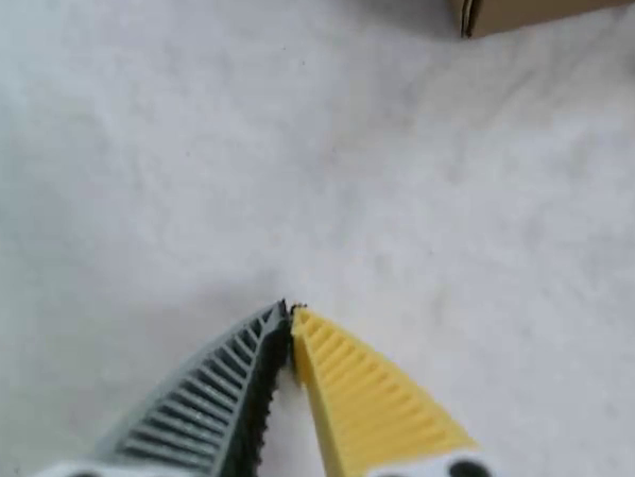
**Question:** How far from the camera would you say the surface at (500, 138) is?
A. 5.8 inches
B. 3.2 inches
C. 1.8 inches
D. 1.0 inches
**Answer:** A. 5.8 inches

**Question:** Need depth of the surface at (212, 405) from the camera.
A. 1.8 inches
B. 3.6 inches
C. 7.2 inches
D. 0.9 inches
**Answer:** B. 3.6 inches

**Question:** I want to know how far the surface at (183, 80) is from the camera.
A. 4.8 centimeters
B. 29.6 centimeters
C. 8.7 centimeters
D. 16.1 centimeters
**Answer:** D. 16.1 centimeters

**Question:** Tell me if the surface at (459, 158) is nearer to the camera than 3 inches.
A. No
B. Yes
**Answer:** A. No

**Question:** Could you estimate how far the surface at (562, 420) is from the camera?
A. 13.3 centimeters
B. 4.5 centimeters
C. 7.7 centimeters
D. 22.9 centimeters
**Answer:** A. 13.3 centimeters

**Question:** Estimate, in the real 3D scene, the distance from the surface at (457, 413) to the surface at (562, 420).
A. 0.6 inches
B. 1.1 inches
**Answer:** B. 1.1 inches

